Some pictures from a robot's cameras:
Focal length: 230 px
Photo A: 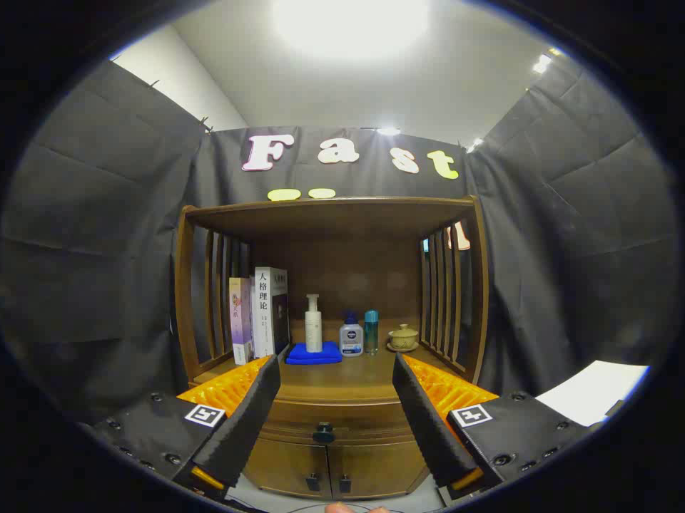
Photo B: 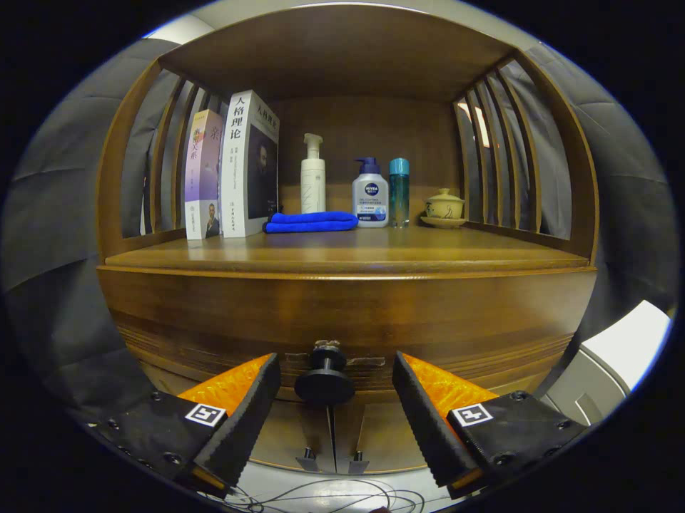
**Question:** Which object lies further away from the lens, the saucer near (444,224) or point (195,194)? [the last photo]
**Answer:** the saucer near (444,224)

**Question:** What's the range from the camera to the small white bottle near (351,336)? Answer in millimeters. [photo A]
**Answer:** 484 millimetres

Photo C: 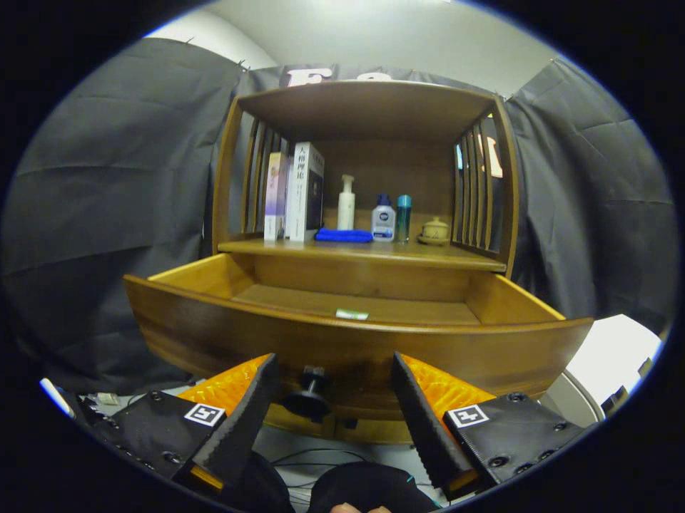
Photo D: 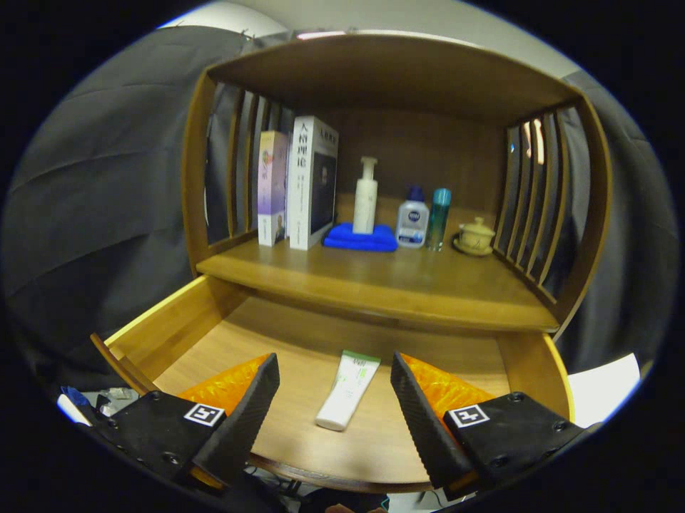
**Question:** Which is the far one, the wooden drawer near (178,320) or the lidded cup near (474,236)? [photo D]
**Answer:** the lidded cup

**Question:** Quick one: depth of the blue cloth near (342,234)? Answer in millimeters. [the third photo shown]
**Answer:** 533 millimetres

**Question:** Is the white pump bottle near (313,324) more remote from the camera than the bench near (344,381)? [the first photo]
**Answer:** yes

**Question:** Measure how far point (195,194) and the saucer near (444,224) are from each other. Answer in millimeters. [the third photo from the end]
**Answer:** 392 millimetres

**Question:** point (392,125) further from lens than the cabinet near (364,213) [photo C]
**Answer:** no

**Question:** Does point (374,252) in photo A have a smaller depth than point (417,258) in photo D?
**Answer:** no

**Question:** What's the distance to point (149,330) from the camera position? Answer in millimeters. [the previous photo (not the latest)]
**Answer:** 189 millimetres

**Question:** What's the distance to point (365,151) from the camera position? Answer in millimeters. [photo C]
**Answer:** 632 millimetres

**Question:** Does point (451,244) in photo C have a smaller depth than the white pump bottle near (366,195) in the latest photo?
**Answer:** no

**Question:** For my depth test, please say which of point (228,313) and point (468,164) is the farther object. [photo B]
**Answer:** point (468,164)

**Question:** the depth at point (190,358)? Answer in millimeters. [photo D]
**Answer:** 251 millimetres

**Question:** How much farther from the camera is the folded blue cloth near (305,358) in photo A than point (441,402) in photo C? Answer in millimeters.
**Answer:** 340 millimetres

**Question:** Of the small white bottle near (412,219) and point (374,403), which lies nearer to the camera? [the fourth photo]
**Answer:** point (374,403)

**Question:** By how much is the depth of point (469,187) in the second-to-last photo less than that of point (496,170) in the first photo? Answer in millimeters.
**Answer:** 552 millimetres

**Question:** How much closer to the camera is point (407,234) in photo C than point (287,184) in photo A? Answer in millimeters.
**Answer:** 428 millimetres

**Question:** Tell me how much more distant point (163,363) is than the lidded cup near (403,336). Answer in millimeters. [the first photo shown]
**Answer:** 109 millimetres

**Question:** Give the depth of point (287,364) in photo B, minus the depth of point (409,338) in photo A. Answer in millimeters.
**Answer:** -336 millimetres

